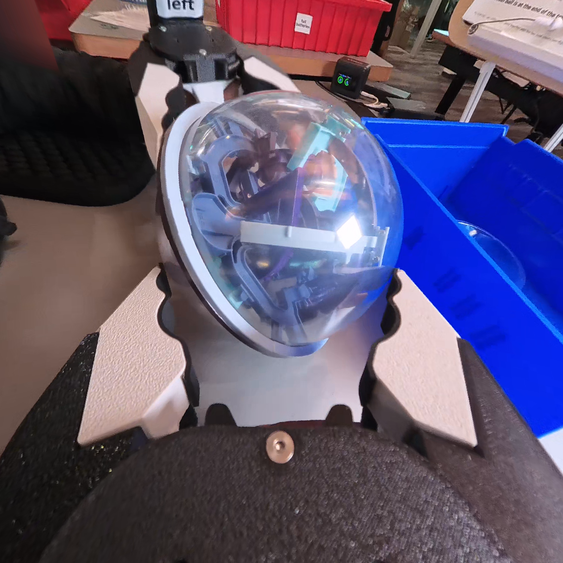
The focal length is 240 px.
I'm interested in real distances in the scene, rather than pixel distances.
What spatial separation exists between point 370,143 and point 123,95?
0.309 m

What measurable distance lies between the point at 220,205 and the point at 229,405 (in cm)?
14.2

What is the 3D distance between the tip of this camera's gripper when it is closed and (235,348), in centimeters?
9.2

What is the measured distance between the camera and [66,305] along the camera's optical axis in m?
0.199

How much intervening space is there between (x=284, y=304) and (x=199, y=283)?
0.039m

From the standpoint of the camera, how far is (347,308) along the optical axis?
0.118 metres

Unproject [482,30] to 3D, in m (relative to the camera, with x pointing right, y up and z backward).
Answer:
(0.271, 0.338, -0.319)

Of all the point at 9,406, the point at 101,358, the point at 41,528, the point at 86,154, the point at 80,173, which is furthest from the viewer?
the point at 86,154

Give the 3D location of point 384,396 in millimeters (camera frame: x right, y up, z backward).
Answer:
(29, -32, -66)

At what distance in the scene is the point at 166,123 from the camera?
0.552 ft

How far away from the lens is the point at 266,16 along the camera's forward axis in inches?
21.64

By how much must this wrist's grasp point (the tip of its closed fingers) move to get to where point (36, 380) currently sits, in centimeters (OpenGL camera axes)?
(-17.2, -8.4, -1.3)

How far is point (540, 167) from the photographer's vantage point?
0.272 m

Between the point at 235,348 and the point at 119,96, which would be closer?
the point at 235,348

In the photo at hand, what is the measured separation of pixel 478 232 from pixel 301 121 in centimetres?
30.9

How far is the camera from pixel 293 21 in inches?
22.34

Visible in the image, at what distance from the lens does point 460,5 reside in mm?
352

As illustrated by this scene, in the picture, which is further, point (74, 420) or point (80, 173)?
point (80, 173)

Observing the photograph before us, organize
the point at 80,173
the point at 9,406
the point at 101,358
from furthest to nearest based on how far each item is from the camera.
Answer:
1. the point at 80,173
2. the point at 9,406
3. the point at 101,358

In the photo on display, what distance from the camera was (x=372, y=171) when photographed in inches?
4.67

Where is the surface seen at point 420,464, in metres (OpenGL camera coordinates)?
(0.028, -0.036, -0.047)

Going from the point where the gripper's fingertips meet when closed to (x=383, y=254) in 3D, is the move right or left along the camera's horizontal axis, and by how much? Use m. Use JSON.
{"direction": "right", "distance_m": 0.052}

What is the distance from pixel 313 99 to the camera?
12.5 cm

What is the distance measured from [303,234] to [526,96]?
1.919m

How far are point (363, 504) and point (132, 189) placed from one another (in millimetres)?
336

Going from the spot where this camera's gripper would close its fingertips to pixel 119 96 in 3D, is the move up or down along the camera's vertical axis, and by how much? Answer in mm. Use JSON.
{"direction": "up", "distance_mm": 200}

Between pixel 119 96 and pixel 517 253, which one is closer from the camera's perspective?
pixel 119 96
